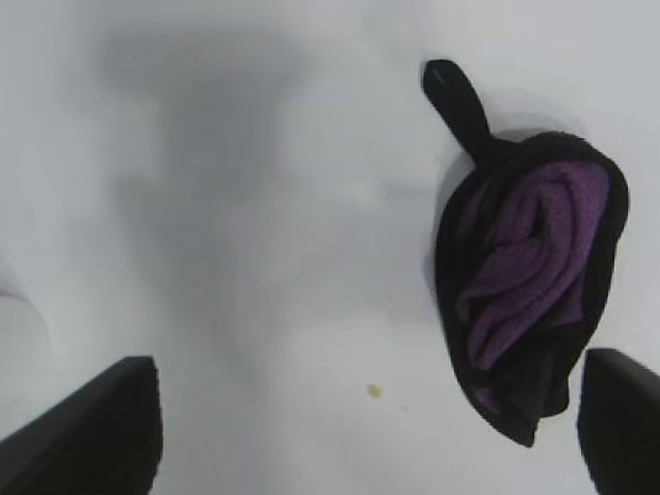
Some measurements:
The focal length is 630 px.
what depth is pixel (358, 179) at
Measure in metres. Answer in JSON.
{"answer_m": 0.277}
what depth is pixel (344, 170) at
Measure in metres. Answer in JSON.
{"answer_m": 0.279}
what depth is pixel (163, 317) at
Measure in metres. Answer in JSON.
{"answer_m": 0.312}
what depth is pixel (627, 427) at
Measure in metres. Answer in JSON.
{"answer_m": 0.102}
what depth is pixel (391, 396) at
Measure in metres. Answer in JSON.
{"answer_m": 0.278}
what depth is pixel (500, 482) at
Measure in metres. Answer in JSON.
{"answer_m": 0.264}
